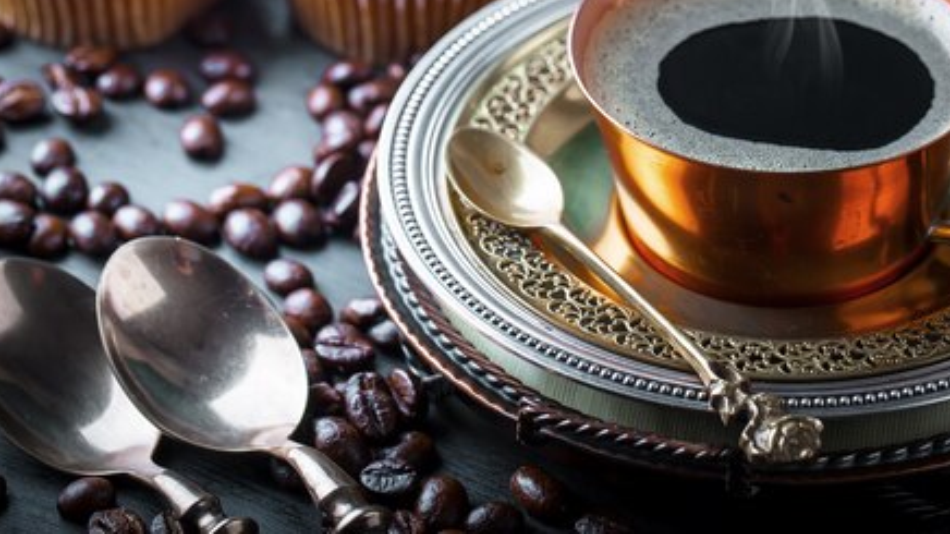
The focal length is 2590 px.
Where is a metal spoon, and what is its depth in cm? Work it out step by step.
Location: (539, 210)
Edge pixels: (456, 131), (805, 458)
Size in the image = √((805 - 456)² + (458 - 131)²) = 478 px
Actual size ≈ 9.0 cm
Depth = focal length · actual size / size in the image = 2590 · 9.0 / 478 = 48.8 cm
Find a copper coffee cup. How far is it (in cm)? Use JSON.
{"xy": [818, 205], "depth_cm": 46.1}
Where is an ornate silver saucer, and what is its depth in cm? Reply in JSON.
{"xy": [798, 352], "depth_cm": 46.1}
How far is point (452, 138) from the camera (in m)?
0.498
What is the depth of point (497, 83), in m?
0.522
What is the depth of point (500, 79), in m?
0.523
